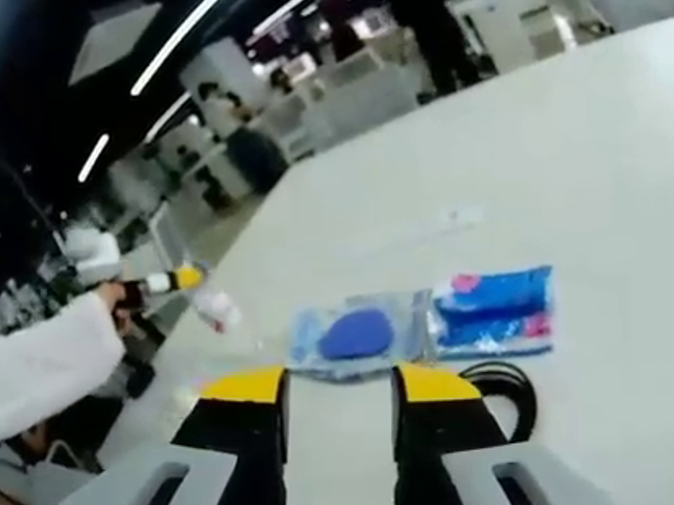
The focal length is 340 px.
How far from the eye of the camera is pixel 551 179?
42.8 cm

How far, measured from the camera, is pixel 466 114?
751 millimetres

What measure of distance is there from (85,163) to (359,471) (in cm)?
545.4

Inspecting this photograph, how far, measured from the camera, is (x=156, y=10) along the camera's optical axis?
2447 mm

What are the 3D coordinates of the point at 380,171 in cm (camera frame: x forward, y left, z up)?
(78.9, -10.4, 19.0)

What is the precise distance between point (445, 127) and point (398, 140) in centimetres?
14.5

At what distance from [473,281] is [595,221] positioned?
174 mm

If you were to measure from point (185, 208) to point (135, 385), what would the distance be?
4.338 m

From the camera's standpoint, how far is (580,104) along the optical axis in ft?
1.616

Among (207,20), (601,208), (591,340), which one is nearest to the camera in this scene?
(591,340)

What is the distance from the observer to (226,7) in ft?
12.645

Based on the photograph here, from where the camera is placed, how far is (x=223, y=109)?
358.9 cm

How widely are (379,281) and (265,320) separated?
9.04 inches

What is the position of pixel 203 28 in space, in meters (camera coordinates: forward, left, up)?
(3.902, 1.931, 3.165)

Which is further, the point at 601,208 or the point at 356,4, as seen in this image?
the point at 356,4

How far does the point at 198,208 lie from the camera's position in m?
4.616

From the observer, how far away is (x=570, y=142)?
0.449m

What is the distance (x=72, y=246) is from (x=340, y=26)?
9.555ft

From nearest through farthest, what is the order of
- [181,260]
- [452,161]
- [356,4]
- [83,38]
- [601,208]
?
[601,208], [452,161], [181,260], [83,38], [356,4]

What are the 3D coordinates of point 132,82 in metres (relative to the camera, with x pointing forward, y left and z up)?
(3.868, 2.970, 2.371)

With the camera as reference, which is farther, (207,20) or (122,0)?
(207,20)

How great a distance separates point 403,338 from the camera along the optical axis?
38.7cm

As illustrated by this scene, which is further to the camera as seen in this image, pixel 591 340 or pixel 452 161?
pixel 452 161
